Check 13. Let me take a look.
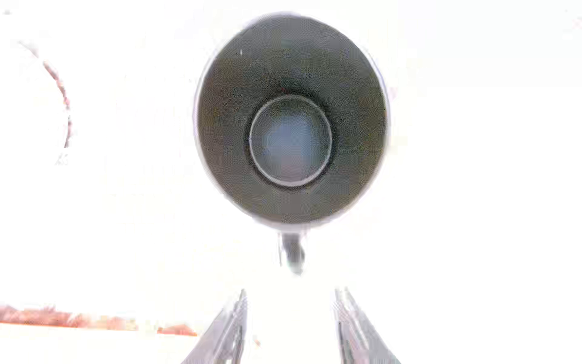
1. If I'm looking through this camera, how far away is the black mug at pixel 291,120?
Around 175 mm.
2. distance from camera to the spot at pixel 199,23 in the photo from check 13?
173 mm or so.
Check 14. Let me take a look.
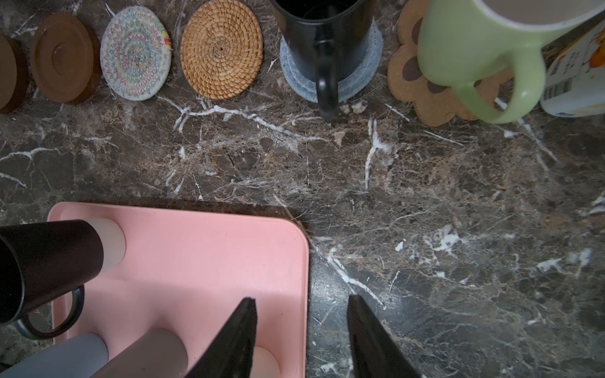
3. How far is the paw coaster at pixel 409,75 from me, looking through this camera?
Its depth is about 213 mm.
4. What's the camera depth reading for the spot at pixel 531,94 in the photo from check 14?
About 119 mm.
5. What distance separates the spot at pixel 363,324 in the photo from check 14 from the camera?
I'd say 74 mm.
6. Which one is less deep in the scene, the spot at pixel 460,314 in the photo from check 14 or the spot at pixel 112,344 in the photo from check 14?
That would be the spot at pixel 460,314 in the photo from check 14.
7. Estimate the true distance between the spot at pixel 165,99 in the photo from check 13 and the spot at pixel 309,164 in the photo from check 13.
It comes to 137 mm.
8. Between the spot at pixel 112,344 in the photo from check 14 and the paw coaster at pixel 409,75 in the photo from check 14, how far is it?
Close to 514 mm.
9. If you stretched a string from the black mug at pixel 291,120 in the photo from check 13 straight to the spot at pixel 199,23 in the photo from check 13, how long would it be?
Around 109 mm.
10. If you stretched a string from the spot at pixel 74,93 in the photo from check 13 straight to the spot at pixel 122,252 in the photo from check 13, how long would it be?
I get 137 mm.
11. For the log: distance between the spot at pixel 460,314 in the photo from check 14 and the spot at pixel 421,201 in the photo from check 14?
Approximately 118 mm.
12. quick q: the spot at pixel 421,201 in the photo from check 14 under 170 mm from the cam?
nope
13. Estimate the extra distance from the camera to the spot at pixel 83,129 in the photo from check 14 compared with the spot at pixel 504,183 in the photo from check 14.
That's about 92 mm.
